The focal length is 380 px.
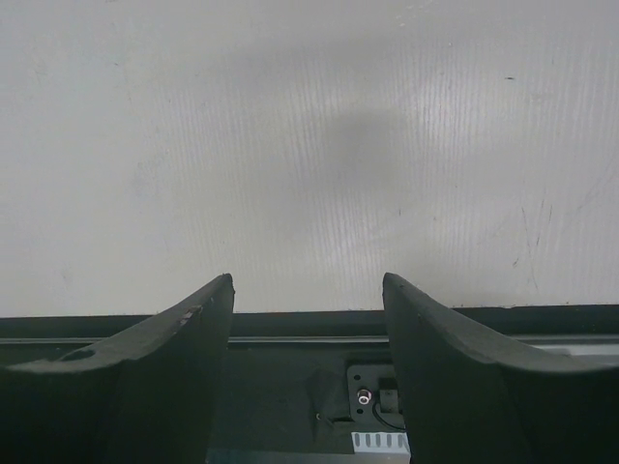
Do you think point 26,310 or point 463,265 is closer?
point 463,265

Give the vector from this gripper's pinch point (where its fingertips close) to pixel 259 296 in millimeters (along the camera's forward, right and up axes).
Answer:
(202, -44, -38)

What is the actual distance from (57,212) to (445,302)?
14.23 inches

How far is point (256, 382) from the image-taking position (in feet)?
1.24

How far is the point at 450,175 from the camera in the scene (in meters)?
0.29

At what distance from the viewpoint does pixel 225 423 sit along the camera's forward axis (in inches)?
15.71

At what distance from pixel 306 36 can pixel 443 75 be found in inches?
4.14

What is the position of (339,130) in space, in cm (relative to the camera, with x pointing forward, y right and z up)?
(29.3, 2.4, 8.2)

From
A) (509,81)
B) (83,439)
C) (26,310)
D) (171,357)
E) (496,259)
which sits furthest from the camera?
(26,310)

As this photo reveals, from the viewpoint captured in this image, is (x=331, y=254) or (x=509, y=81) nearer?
(x=509, y=81)

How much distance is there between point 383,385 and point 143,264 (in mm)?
255

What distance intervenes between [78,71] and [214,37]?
119 mm

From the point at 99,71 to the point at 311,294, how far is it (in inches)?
10.14

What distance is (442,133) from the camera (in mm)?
282

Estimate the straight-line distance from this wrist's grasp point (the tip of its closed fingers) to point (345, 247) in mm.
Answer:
176

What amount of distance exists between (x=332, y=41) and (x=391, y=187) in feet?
0.39

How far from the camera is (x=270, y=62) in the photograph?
0.951ft

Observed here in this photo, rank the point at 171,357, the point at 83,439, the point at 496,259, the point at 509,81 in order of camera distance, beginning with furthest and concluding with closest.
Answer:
1. the point at 496,259
2. the point at 509,81
3. the point at 171,357
4. the point at 83,439

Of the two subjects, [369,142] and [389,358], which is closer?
[369,142]

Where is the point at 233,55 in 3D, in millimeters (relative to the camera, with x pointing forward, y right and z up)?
(292, -58, 140)

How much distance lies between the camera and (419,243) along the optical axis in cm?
31.1

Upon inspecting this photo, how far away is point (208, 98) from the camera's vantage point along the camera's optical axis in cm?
30.3

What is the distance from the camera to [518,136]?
0.28 meters

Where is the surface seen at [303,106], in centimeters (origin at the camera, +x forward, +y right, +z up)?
(29.4, -0.4, 10.1)

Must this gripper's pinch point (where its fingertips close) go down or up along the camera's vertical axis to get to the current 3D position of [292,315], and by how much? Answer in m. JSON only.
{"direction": "down", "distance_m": 0.056}

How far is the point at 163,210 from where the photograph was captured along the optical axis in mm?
337

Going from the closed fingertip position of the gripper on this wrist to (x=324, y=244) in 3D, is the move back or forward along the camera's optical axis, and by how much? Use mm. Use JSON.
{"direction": "forward", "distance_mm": 175}
